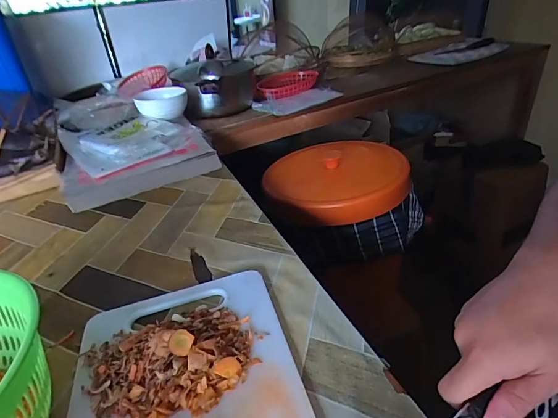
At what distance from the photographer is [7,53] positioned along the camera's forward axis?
0.84 meters

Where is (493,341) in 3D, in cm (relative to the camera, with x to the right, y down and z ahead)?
(13.9, 8.6, 23.3)

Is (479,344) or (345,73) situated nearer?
(479,344)

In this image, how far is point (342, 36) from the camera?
4.493 ft

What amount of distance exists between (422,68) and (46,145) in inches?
45.58

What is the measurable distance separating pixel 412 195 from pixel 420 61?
763 mm

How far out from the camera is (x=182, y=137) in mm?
786

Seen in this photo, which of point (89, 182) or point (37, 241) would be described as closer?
point (37, 241)

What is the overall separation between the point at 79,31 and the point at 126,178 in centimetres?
73.0

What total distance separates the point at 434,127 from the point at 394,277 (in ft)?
2.49

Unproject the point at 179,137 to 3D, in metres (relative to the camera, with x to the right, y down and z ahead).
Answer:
(-0.215, -0.155, 0.785)

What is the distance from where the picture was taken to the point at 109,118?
877 mm

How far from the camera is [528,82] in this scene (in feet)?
4.49

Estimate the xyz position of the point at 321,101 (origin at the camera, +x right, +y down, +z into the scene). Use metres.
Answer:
(0.121, -0.303, 1.015)

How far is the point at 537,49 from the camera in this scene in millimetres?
1337

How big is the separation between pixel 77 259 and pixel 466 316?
493mm

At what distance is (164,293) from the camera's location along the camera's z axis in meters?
0.43

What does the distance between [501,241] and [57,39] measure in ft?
5.69

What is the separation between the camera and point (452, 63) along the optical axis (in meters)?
1.23

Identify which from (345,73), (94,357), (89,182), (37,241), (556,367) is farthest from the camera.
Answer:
(345,73)

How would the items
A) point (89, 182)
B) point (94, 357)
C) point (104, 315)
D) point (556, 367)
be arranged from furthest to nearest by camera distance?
point (89, 182) > point (104, 315) > point (94, 357) > point (556, 367)

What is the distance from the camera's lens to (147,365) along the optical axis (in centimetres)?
33.0

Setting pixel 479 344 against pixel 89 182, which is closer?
pixel 479 344
